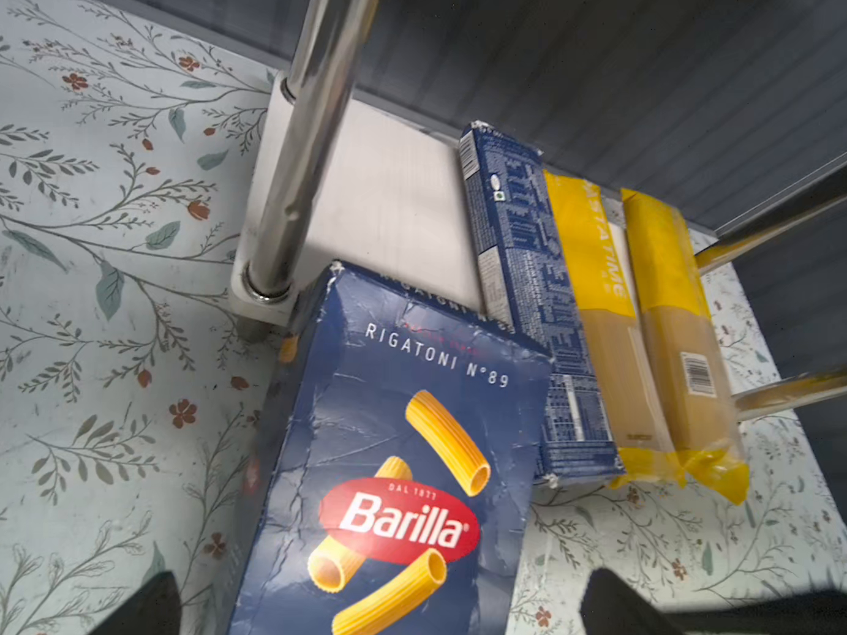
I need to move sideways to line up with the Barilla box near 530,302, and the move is 4.1 inches to the right.
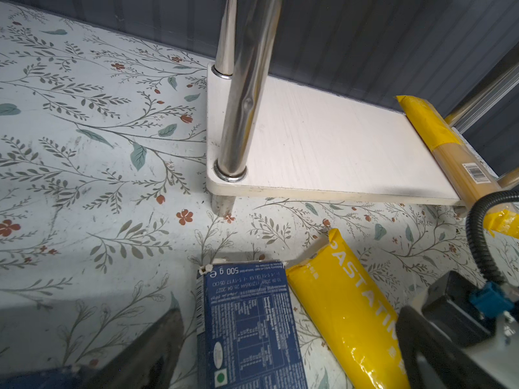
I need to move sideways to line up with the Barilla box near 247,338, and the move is 1.2 inches to the left.
